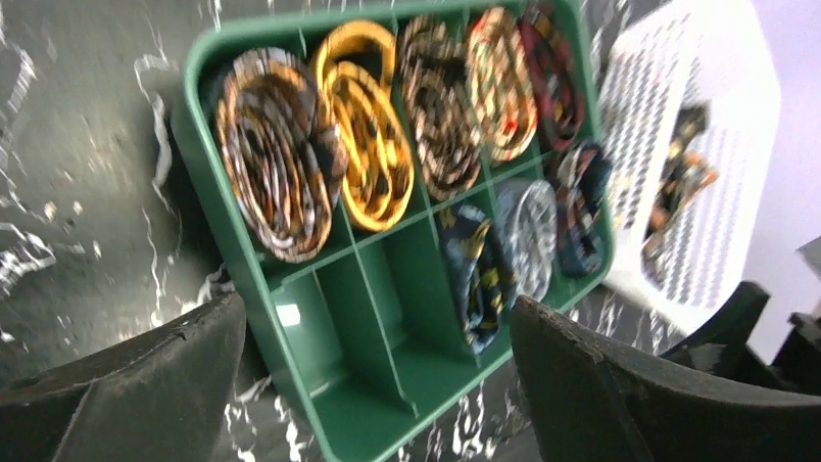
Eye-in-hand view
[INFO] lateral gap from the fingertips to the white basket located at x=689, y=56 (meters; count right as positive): +0.283
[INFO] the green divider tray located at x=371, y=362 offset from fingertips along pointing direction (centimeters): 4.7
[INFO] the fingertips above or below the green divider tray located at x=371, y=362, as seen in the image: above
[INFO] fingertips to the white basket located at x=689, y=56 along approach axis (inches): 12.2
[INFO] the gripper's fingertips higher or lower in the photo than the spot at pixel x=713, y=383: higher
